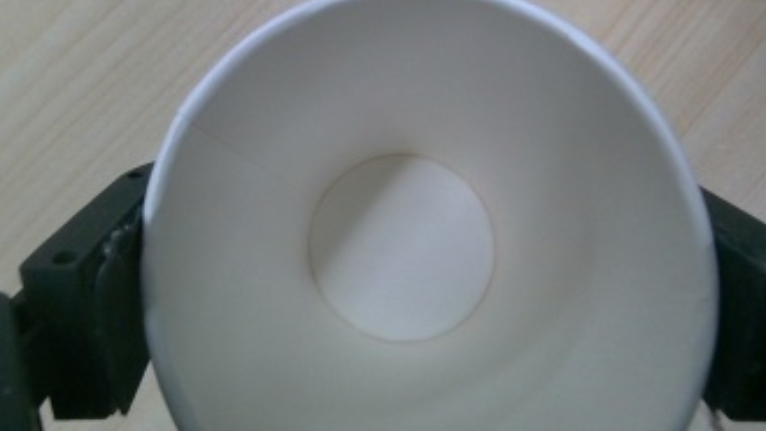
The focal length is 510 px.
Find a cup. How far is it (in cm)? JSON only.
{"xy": [420, 257], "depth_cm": 12.6}
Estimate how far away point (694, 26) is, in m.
0.163
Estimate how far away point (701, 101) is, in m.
0.158
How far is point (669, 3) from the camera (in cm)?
16.4
